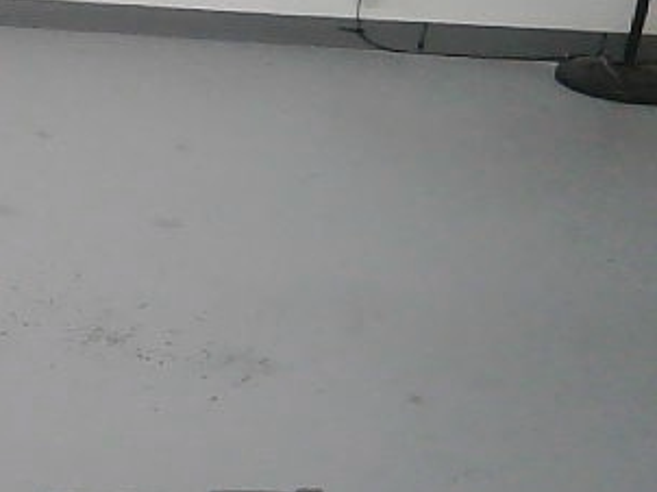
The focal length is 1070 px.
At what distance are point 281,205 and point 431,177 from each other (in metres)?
0.442

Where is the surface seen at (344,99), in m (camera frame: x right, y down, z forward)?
(0.044, -0.428, 3.189)

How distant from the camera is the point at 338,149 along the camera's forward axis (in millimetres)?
2810

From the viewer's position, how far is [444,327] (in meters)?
2.029

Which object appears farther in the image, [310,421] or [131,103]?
[131,103]

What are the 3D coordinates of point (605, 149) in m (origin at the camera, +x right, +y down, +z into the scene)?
(0.727, -0.255, 3.015)

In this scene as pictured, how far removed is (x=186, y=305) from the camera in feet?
6.518

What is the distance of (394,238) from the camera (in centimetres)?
235.9

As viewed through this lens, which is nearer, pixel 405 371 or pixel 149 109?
pixel 405 371

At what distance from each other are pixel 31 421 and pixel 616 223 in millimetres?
1497

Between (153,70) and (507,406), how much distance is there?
1835 mm

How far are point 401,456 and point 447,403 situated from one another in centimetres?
17.8

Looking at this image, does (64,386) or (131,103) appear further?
(131,103)

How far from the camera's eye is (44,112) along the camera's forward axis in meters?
2.839

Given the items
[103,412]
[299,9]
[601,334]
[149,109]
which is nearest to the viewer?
[103,412]

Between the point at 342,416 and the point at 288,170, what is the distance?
1.040m

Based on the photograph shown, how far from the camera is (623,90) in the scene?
135.17 inches

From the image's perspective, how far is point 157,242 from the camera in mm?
2214

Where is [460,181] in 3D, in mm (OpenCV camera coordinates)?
(316, -156, 2708)

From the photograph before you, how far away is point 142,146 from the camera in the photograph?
2.682 meters

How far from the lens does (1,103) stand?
285.8 cm

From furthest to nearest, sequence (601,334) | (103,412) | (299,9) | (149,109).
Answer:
1. (299,9)
2. (149,109)
3. (601,334)
4. (103,412)

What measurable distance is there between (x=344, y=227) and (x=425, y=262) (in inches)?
8.40
